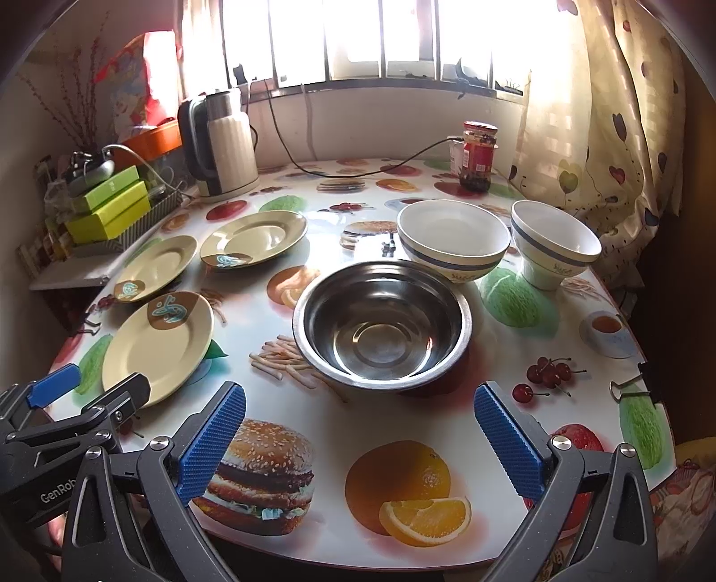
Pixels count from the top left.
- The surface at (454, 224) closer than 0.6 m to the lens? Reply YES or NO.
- YES
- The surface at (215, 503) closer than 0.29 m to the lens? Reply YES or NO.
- YES
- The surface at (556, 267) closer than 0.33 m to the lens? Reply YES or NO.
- YES
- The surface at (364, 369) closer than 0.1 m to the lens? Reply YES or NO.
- NO
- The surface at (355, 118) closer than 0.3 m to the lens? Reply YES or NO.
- NO
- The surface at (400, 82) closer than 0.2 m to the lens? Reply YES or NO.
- NO
